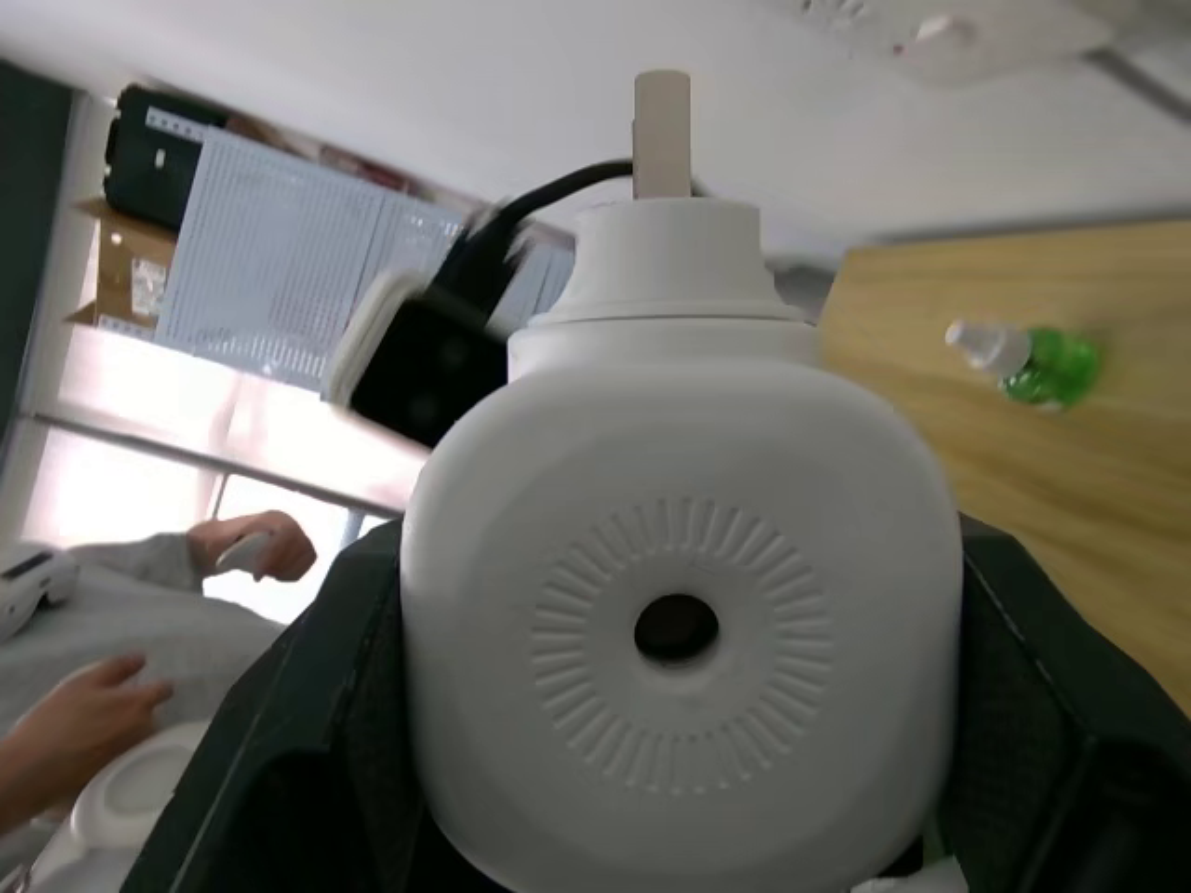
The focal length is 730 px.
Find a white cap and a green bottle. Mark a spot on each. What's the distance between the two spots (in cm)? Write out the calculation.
White cap: pixel (994, 348), depth ≈ 37.3 cm
Green bottle: pixel (1044, 367), depth ≈ 37.6 cm
Gap in the image plane ≈ 3.0 cm
Depth gap = 37.6 - 37.3 = 0.3 cm
Distance = √(gap in the image plane² + depth gap²) = √(3.0² + 0.3²) = 3.0 cm
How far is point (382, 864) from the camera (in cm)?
6.5
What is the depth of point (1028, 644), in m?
0.064
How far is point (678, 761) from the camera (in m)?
0.072
